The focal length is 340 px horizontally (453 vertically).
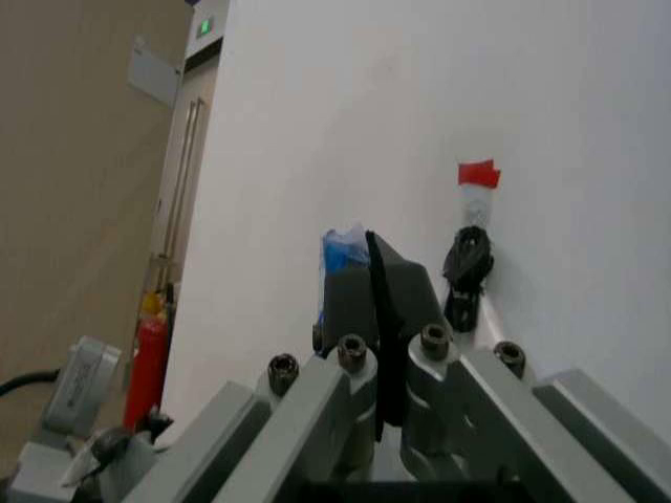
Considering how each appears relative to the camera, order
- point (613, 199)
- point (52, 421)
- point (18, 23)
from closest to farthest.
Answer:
point (52, 421)
point (613, 199)
point (18, 23)

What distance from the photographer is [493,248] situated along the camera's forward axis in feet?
1.533

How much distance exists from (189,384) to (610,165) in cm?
87.9

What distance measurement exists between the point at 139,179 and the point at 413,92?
1937 mm

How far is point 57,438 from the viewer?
0.196 m

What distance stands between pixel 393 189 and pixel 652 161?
0.327m

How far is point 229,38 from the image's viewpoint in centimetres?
102.3

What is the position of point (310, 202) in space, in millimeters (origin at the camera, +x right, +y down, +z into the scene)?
(-43, -80, 695)

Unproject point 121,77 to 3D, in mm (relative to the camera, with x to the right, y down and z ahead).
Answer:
(-1205, -765, 1925)

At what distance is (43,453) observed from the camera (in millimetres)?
192

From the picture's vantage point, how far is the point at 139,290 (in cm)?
205.9

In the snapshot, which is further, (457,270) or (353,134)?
(353,134)

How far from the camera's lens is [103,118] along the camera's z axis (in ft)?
6.099

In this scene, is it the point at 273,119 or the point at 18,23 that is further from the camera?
the point at 18,23

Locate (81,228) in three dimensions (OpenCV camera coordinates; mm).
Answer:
(-1342, -106, 1803)

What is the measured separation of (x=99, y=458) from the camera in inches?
7.53

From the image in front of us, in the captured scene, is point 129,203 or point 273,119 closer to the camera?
point 273,119

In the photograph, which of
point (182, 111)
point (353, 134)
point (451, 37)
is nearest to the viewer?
point (451, 37)

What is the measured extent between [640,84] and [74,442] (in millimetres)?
603

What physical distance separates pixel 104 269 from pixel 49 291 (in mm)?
255

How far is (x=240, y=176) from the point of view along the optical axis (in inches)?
33.78

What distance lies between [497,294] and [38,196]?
2074 mm

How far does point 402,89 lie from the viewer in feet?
1.986
